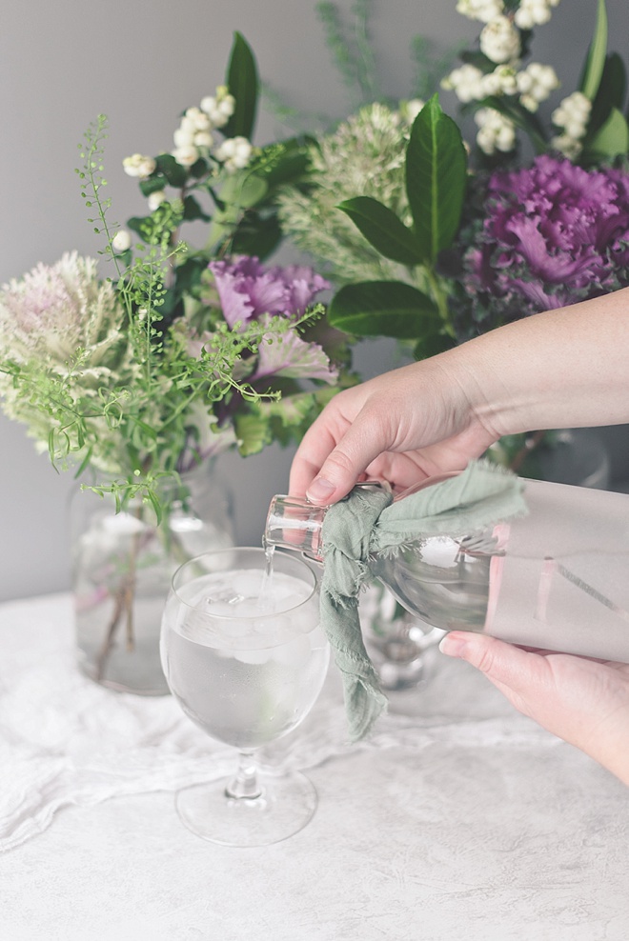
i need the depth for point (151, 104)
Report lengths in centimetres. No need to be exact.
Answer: 89 cm.
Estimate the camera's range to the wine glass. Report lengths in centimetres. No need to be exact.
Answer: 71 cm.
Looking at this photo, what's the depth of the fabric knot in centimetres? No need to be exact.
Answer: 68 cm.
